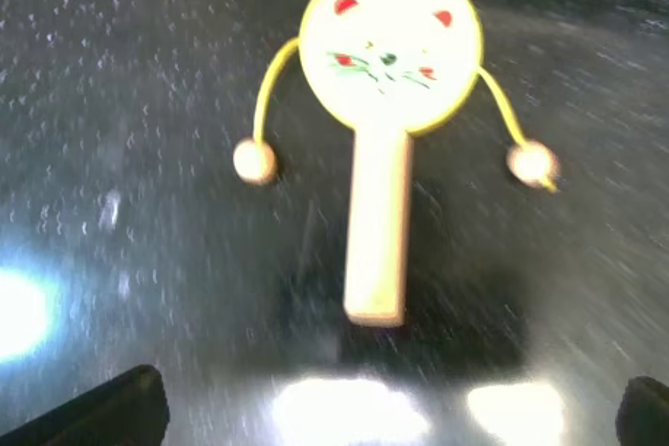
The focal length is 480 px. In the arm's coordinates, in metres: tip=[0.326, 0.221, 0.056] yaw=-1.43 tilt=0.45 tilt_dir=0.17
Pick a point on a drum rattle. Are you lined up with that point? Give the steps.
Drum rattle: pixel (389, 40)
Where the gripper would land: (396, 333)
Error right in the picture ~ -0.004 m
Error up in the picture ~ 0.078 m
Picture right, in the arm's axes = (cos(yaw), sin(yaw)) = (cos(-1.43), sin(-1.43)) = (0.140, -0.990)
Picture up, in the arm's axes = (-sin(yaw), cos(yaw)) = (0.990, 0.140)
Move = error right * picture right + error up * picture up = -0.004 * (0.140, -0.990) + 0.078 * (0.990, 0.140) = (0.077, 0.015) m
New position = tip + move = (0.326, 0.221) + (0.077, 0.015) = (0.403, 0.236) m
Distance to move = sqrt(0.077**2 + 0.015**2) = 0.078 m
Lined up (within 0.02 m)? 0.078 >= 0.02, so no
